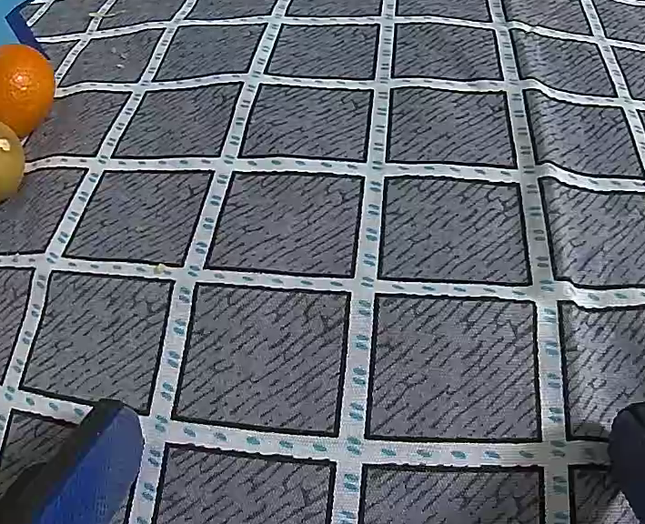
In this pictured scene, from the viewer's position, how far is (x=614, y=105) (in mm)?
163

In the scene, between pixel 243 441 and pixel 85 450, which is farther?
pixel 243 441

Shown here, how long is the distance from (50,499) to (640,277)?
137mm

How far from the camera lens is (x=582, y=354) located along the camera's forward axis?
116 millimetres

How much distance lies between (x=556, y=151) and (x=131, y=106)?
0.454ft

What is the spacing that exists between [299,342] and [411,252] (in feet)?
0.116

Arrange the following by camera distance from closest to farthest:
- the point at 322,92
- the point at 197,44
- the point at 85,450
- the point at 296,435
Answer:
the point at 85,450, the point at 296,435, the point at 322,92, the point at 197,44

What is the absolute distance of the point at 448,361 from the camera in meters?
0.119

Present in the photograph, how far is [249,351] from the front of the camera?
124 millimetres

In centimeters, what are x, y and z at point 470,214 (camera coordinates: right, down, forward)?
(3.8, -1.2, 14.1)

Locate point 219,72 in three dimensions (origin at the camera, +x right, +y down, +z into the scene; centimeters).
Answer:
(-3.6, -6.5, 18.3)

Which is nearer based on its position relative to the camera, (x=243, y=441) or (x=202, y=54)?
(x=243, y=441)

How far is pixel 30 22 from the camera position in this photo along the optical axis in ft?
0.746

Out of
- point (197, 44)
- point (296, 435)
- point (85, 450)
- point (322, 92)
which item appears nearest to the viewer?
point (85, 450)

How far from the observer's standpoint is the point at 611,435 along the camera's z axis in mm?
101

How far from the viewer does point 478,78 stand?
0.172 meters

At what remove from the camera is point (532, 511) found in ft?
0.323

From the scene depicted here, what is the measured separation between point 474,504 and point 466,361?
1.25 inches

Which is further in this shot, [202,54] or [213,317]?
[202,54]

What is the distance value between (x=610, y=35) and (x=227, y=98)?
14.8cm

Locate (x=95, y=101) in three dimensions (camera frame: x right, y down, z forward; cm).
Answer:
(-8.2, -5.6, 18.2)

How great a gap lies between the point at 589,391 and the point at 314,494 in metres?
0.063

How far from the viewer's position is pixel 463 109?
0.164 metres
